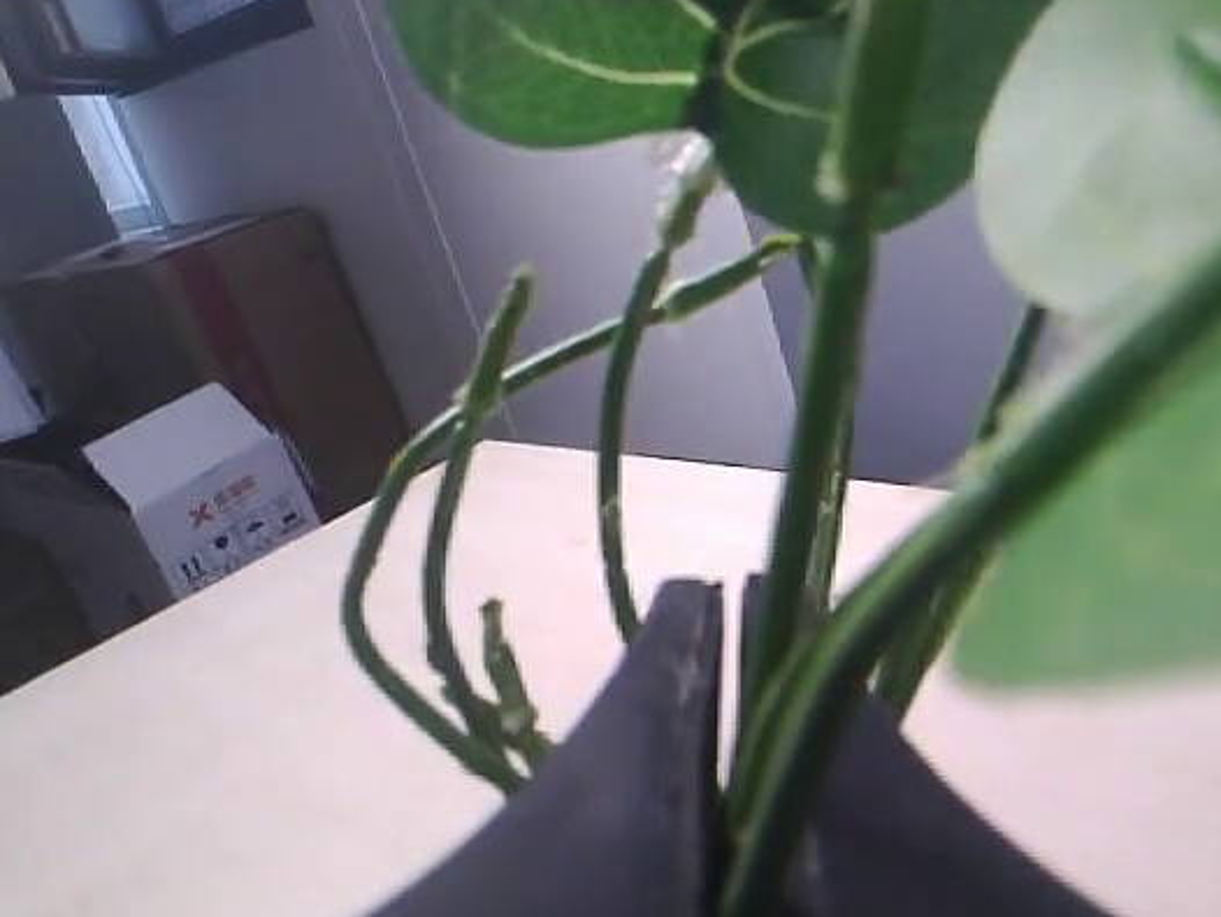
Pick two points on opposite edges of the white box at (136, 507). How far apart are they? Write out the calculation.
Physical size ≈ 43.7 cm
Edge pixels: (52, 550), (276, 438)
Apparent size = sqrt((276 - 52)^2 + (550 - 438)^2) = 250 px
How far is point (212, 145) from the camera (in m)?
2.22
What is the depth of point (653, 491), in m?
0.77
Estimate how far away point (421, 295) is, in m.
2.00
